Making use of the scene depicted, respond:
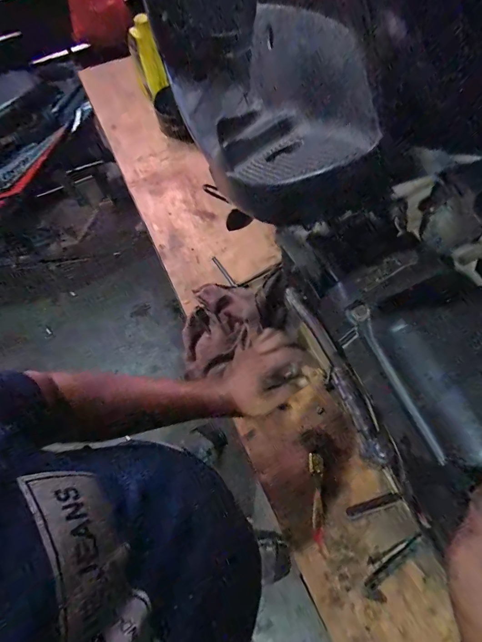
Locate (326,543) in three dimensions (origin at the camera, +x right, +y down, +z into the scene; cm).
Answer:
(12.8, 33.5, 50.7)

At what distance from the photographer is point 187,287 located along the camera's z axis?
72.0 cm

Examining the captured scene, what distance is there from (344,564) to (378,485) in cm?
12.3

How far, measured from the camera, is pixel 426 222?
290mm

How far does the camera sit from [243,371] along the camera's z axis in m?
0.432

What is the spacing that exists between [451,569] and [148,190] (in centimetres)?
87.1

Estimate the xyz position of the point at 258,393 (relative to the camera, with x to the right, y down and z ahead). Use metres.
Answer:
(0.022, 0.091, 0.421)

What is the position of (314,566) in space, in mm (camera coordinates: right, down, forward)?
(108, 361, 495)

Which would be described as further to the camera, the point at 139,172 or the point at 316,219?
the point at 139,172

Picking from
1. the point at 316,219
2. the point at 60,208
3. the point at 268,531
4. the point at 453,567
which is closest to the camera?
the point at 453,567

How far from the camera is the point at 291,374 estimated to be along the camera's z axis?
41.9cm

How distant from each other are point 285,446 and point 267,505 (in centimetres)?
9.4

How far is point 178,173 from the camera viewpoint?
0.896 m

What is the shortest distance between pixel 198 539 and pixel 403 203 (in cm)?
37.6

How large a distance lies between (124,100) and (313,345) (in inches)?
40.55

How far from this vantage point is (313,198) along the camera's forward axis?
346 mm

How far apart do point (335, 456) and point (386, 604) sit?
196 mm

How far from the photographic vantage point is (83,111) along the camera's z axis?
1171mm

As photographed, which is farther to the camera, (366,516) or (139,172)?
(139,172)

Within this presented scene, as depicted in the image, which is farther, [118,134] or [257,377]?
[118,134]

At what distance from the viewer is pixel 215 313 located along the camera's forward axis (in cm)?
64.6

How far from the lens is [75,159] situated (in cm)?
133.9

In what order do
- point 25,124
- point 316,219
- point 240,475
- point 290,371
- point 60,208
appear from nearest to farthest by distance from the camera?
point 316,219 → point 290,371 → point 240,475 → point 25,124 → point 60,208
